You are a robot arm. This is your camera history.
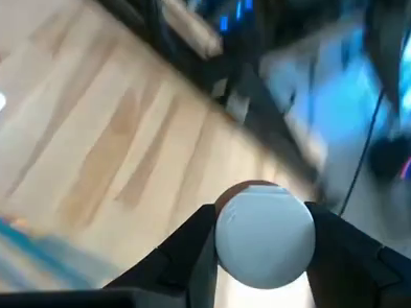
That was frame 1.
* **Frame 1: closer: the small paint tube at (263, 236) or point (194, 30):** The small paint tube at (263, 236)
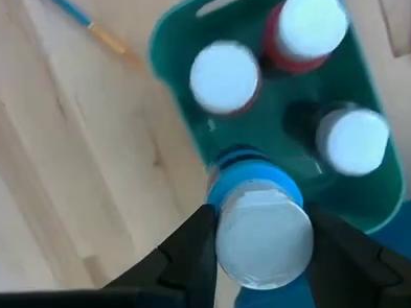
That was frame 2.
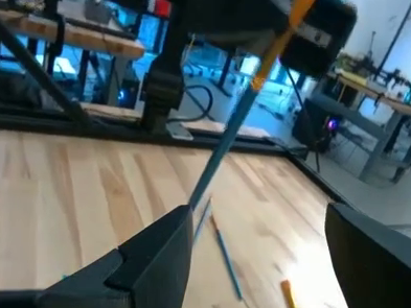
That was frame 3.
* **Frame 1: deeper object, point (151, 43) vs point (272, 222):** Point (151, 43)
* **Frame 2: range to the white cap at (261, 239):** 3.5 in
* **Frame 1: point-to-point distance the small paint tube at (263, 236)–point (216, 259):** 0.6 in
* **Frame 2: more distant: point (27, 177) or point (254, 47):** Point (27, 177)
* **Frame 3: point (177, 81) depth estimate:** 26.6 in
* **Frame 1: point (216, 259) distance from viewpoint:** 3.5 in
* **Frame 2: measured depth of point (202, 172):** 9.8 in
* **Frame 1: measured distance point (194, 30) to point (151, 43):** 5.2 in
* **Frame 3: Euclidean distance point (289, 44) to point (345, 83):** 143.9 in
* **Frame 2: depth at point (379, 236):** 8.0 in
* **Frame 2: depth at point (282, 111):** 9.2 in
